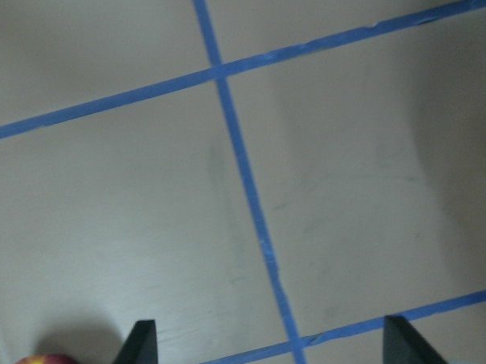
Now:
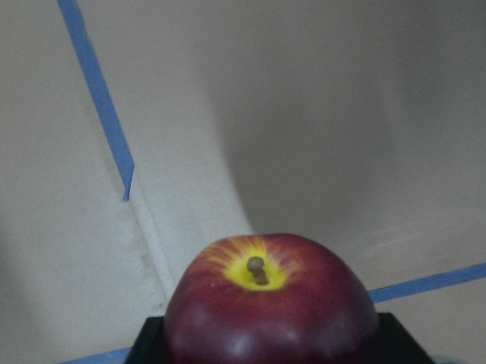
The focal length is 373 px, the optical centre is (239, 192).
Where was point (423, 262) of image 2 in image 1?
[190, 356]
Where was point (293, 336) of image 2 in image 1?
out of view
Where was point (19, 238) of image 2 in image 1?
out of view
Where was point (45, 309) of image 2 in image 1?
out of view
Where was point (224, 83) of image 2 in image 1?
[48, 234]
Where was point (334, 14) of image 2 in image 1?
[115, 195]
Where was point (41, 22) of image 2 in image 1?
out of view
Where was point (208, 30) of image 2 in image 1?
[37, 202]
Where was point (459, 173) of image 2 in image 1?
[206, 295]
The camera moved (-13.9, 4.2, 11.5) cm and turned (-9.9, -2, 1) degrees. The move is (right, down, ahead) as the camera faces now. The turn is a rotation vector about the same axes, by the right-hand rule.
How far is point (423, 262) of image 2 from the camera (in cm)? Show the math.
In image 1: (190, 356)
Lens distortion: small
Without the rotation = (190, 356) rotated by (9.9, 2, -1) degrees = (208, 284)
Parallax in x = 208 - 423 = -215 px
Pixels from centre = 208 - 239 = -31 px
Depth = (focal length · move right - pixels from centre · move ahead) / parallax = (373 · (-13.9) - (-31) · 11.5) / (-215) = (-5184.7 - (-356.5)) / (-215) = -4828.2 / (-215) = 22.5 cm
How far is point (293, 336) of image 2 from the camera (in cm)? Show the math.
In image 1: out of view, so can't triangulate
Depth ≈ 11.5 cm
